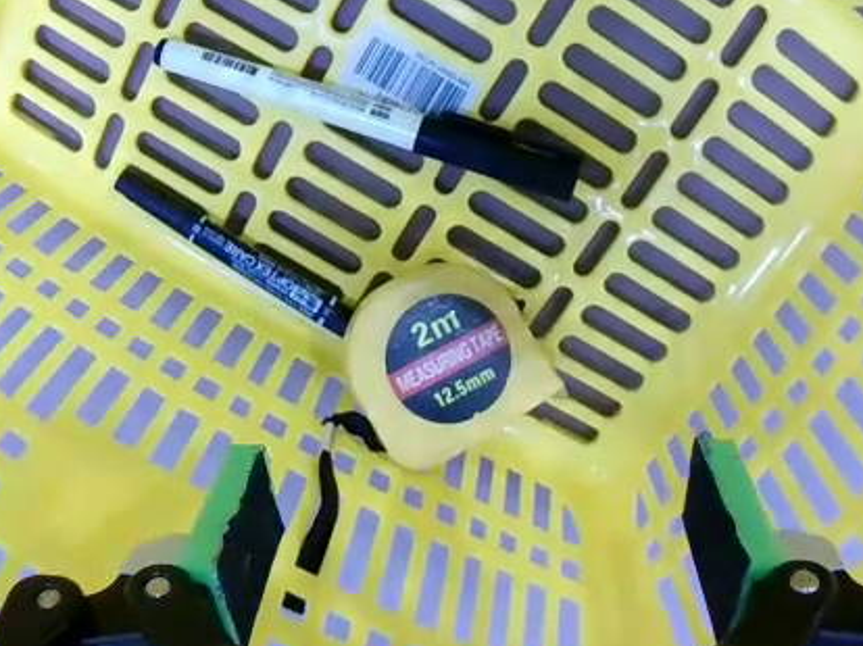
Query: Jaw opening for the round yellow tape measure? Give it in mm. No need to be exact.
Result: 57
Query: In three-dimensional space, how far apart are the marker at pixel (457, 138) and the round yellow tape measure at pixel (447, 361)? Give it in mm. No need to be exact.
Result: 67
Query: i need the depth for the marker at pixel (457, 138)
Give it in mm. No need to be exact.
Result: 223
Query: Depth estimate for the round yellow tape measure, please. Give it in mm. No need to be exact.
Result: 226
